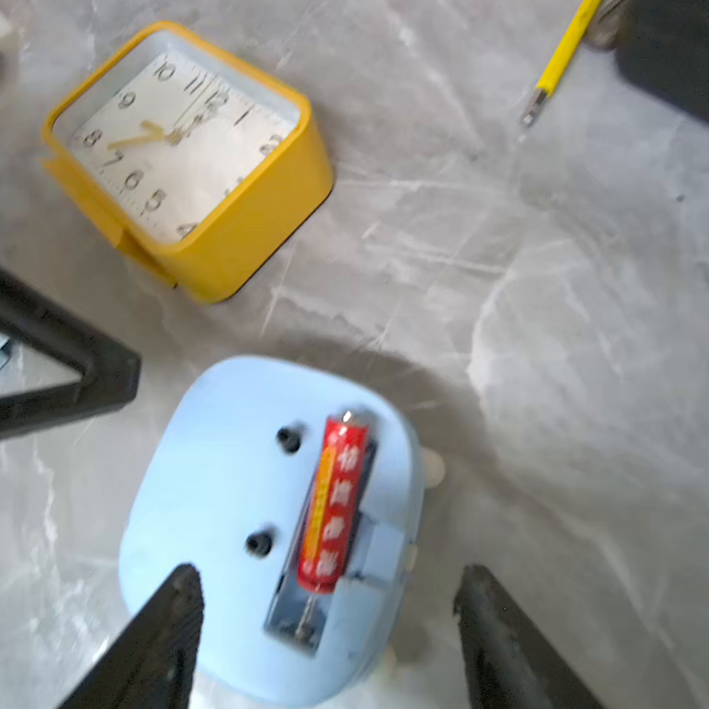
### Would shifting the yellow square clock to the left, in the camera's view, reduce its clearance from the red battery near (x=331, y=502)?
No

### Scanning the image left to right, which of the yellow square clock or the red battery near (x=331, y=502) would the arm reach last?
The red battery

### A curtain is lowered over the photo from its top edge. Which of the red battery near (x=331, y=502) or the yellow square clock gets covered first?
The yellow square clock

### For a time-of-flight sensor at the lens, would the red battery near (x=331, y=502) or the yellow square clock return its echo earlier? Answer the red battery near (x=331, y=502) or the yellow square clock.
The red battery

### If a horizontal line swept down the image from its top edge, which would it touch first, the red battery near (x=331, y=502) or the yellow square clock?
The yellow square clock

